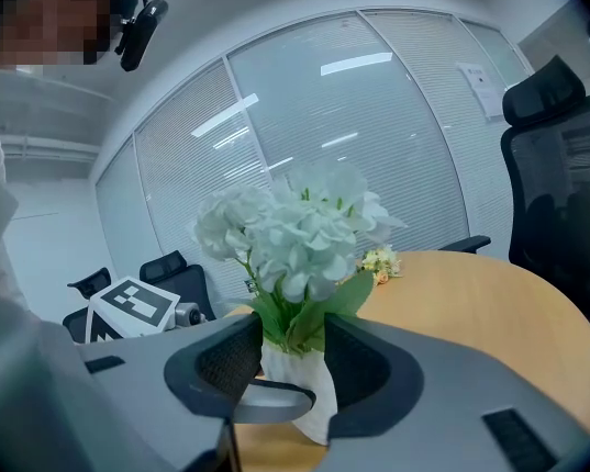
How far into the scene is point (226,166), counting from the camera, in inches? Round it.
37

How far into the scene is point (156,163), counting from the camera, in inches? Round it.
40

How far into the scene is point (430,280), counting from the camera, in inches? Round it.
15

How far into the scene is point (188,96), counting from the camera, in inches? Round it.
35

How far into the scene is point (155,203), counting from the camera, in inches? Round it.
42

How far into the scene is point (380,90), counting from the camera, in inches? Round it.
29

